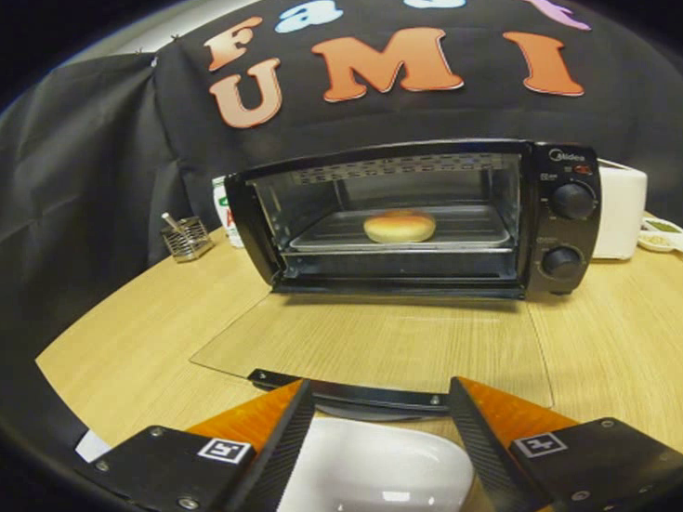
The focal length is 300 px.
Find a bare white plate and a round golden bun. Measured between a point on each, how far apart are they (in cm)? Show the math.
Bare white plate: at (370, 482), depth ≈ 15.2 cm
Round golden bun: at (400, 226), depth ≈ 31.1 cm
Gap in the image plane ≈ 21.4 cm
Depth gap = 31.1 − 15.2 = 15.9 cm
Straight-line distance = √(gap in the image plane² + depth gap²) = √(21.4² + 15.9²) = 26.7 cm
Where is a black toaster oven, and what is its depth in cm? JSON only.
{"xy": [565, 213], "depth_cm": 21.0}
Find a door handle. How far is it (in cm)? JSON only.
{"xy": [351, 391], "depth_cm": 17.8}
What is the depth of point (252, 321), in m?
0.347
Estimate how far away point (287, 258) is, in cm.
35.2
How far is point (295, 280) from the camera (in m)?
0.353
